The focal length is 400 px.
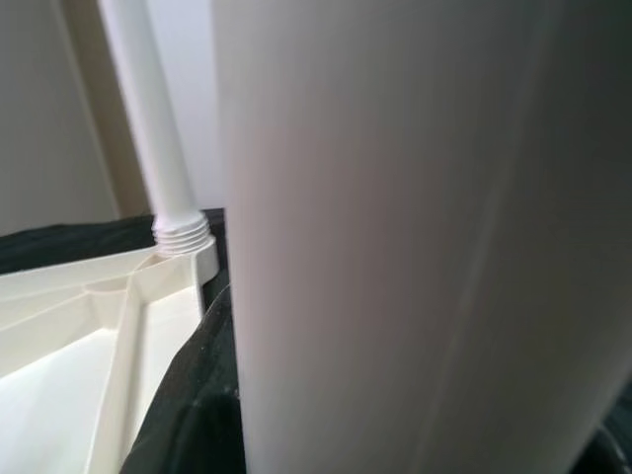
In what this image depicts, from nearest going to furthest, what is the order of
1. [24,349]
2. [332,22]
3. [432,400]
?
1. [332,22]
2. [432,400]
3. [24,349]

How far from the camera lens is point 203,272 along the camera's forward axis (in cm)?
38.2

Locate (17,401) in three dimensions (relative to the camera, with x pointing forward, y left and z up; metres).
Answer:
(0.264, 0.198, -0.112)

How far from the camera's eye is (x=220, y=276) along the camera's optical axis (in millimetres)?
399

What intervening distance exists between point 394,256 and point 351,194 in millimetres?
11

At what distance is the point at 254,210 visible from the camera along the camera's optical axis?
0.060m

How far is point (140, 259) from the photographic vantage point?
0.370m

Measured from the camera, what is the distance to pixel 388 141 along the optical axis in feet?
0.165

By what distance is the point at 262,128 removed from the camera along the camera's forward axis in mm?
53

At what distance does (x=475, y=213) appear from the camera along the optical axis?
0.173 ft

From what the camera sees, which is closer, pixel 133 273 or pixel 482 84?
pixel 482 84

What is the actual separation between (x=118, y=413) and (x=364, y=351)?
223 mm

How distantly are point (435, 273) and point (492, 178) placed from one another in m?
0.015

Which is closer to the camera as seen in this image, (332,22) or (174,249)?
(332,22)

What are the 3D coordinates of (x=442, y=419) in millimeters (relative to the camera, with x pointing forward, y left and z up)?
(68, -22, -32)

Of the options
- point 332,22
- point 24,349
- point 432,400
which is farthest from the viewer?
point 24,349

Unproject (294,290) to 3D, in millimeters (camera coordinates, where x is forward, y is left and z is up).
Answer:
(61, 3, -9)

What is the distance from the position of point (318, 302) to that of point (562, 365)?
0.132 feet

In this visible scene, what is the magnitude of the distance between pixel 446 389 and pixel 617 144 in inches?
1.68

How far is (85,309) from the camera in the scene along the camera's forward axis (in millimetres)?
337

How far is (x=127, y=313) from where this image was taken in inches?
12.34

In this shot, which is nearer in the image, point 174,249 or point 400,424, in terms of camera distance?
point 400,424
